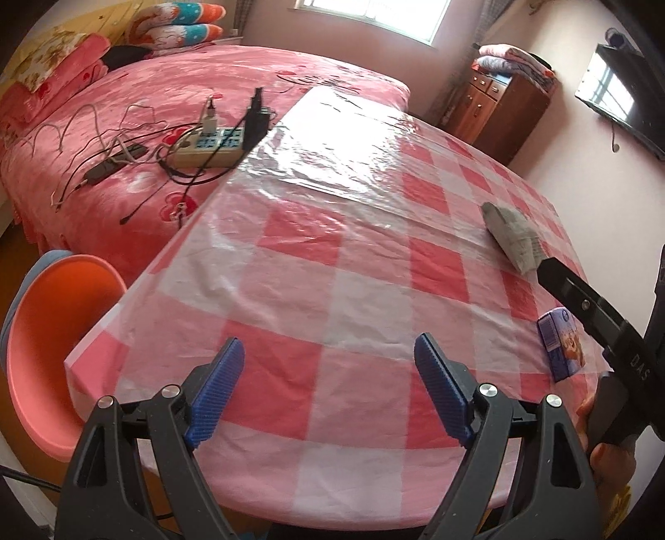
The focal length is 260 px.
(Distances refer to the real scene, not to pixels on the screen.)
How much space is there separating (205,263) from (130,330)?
0.065 m

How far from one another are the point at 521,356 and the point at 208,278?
255 millimetres

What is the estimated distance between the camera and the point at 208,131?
1.183ft

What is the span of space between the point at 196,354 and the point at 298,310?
0.065 metres

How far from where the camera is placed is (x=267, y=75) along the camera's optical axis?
0.689 m

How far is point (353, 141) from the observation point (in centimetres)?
29.4

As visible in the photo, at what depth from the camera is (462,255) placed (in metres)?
0.217

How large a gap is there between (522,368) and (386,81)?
1.435 meters

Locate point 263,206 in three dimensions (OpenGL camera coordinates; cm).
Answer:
(-5.1, 5.1, -19.0)

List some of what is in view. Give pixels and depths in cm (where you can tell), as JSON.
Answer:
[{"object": "pink bed", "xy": [166, 104], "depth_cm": 48.4}, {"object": "orange bin", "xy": [46, 344]}, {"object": "power strip", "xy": [208, 150], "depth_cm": 33.8}, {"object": "small purple carton", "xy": [561, 349]}]

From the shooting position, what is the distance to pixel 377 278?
177 millimetres

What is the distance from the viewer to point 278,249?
17.1 cm

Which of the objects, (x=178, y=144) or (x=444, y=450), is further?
(x=178, y=144)

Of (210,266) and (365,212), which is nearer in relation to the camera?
(210,266)

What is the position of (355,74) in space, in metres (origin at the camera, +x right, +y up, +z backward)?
(0.135, 0.991, -1.001)

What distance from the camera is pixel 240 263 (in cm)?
15.7

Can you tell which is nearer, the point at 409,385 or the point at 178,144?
the point at 409,385

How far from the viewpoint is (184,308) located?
5.10 inches
